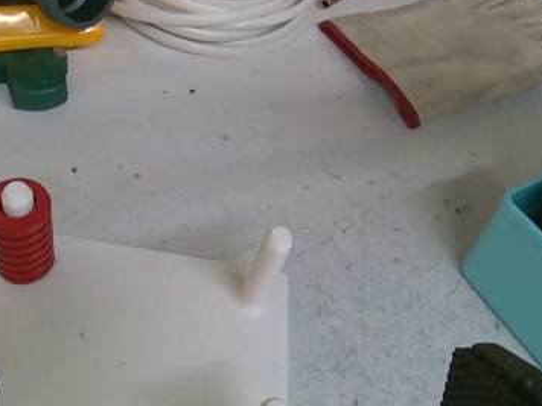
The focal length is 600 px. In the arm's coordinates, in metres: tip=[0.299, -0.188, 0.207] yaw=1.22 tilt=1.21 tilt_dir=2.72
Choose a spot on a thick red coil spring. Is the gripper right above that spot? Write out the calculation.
Thick red coil spring: at (23, 250)
Where the gripper would land: below the image
Gap right in the image ≈ -0.070 m
Gap up in the image ≈ 0.119 m
Image right, in the arm's axes = (cos(yaw), sin(yaw)) = (cos(1.22), sin(1.22)) = (0.344, 0.939)
Image up, in the arm's axes = (-sin(yaw), cos(yaw)) = (-0.939, 0.344)
Move = gap right · image right + gap up · image up = -0.070 · (0.344, 0.939) + 0.119 · (-0.939, 0.344) = (-0.136, -0.025) m
New position = tip + move = (0.299, -0.188) + (-0.136, -0.025) = (0.163, -0.213) m
Distance to move = √((-0.136)² + (-0.025)²) = 0.138 m
Lined up (within 0.02 m)? 0.138 ≥ 0.02, so no
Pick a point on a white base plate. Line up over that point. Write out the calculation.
White base plate: at (131, 361)
Where the gripper would land: below the image
Gap right in the image ≈ -0.015 m
Gap up in the image ≈ 0.086 m
Image right, in the arm's axes = (cos(yaw), sin(yaw)) = (cos(1.22), sin(1.22)) = (0.344, 0.939)
Image up, in the arm's axes = (-sin(yaw), cos(yaw)) = (-0.939, 0.344)
Move = gap right · image right + gap up · image up = -0.015 · (0.344, 0.939) + 0.086 · (-0.939, 0.344) = (-0.086, 0.015) m
New position = tip + move = (0.299, -0.188) + (-0.086, 0.015) = (0.213, -0.173) m
Distance to move = √((-0.086)² + 0.015²) = 0.087 m
Lined up before moving (within 0.02 m)? 0.087 ≥ 0.02, so no
